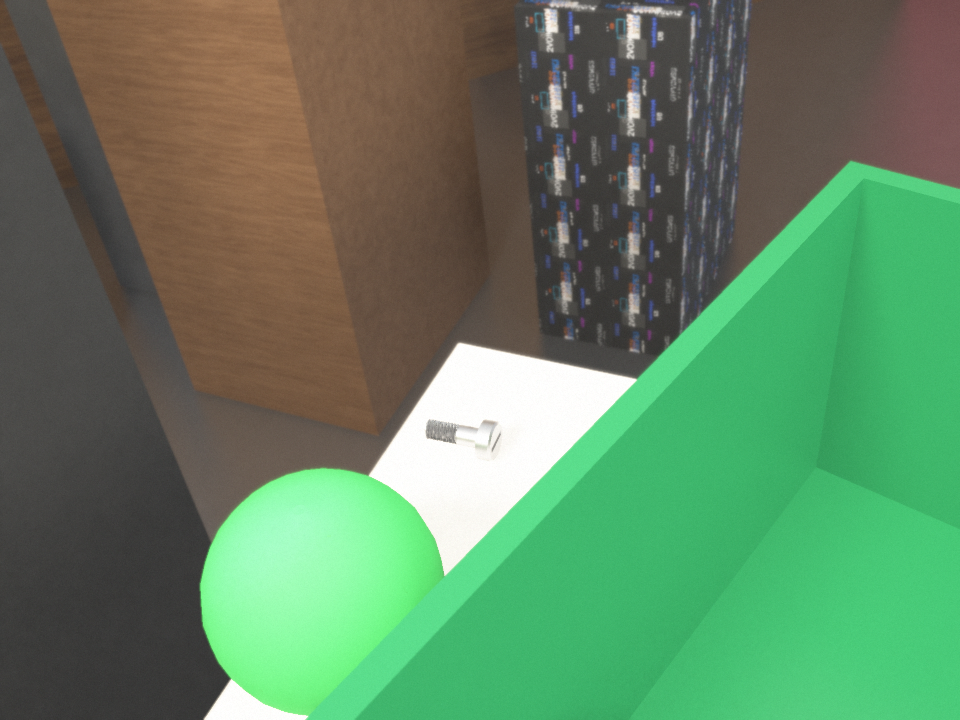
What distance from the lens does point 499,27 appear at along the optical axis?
8.830ft

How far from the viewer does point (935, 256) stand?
11.15 inches

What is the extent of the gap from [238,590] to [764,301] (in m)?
0.156

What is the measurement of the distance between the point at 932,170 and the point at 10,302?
6.921 ft

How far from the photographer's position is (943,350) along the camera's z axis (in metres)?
0.299

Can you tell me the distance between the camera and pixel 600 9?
1442mm

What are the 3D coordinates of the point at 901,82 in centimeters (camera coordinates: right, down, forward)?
(103.3, -68.0, 249.3)

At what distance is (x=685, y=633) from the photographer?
30.7 centimetres

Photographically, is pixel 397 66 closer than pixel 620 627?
No

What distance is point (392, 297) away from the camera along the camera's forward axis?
1673 mm

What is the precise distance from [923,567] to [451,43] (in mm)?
1504

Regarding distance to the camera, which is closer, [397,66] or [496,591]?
[496,591]

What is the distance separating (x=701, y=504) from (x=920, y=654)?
3.48 inches

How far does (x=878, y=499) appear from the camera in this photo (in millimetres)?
346

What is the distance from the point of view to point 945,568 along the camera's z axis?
322 millimetres

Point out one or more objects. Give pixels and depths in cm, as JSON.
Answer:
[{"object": "bolt", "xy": [468, 436], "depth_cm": 37.8}]

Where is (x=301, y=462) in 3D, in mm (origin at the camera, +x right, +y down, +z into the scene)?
(-298, 171, 1700)

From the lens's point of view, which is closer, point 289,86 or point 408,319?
point 289,86
